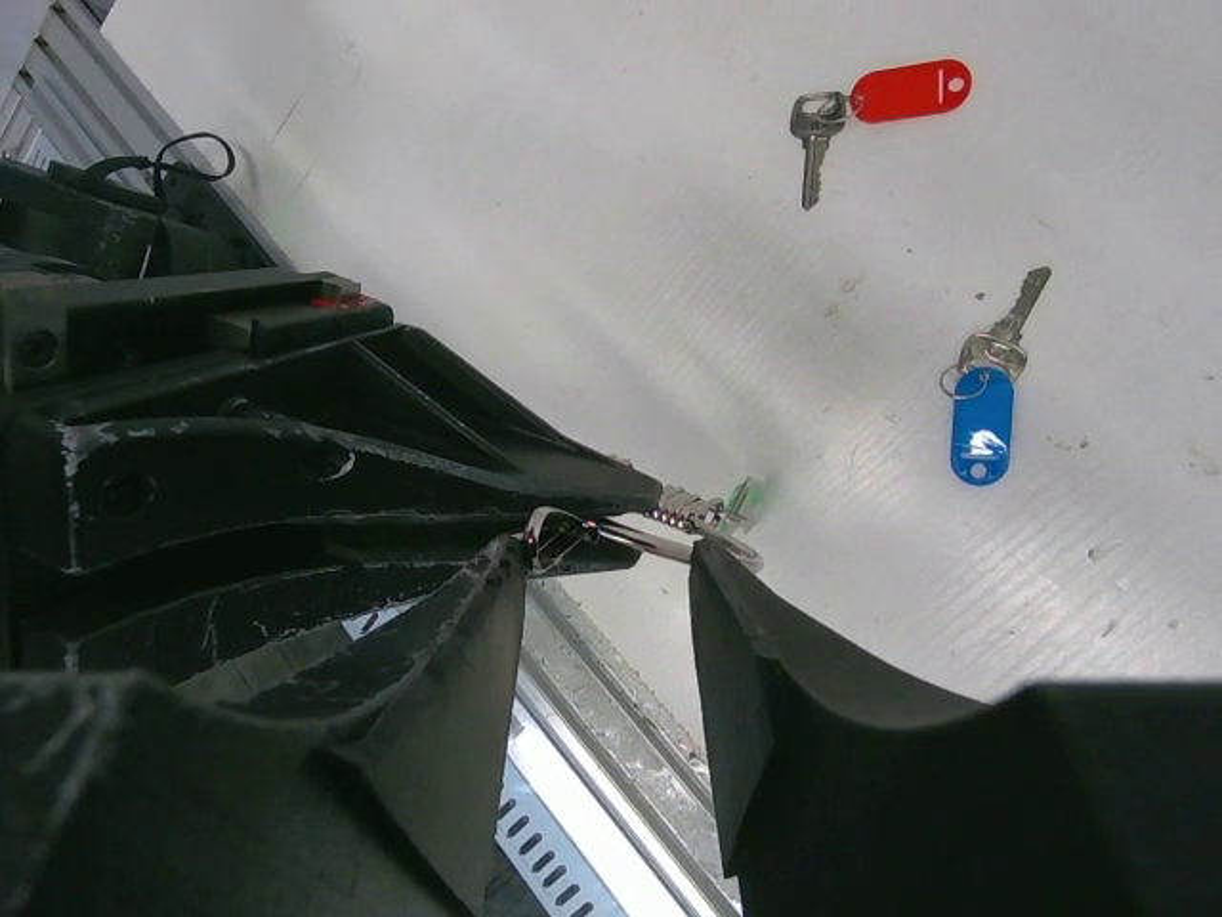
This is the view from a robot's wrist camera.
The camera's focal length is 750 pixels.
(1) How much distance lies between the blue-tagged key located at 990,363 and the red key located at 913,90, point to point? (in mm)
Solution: 124 millimeters
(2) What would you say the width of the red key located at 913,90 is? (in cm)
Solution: 2.4 centimeters
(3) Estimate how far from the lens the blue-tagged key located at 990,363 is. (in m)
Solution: 0.304 meters
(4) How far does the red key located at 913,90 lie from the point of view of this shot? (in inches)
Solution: 12.6 inches
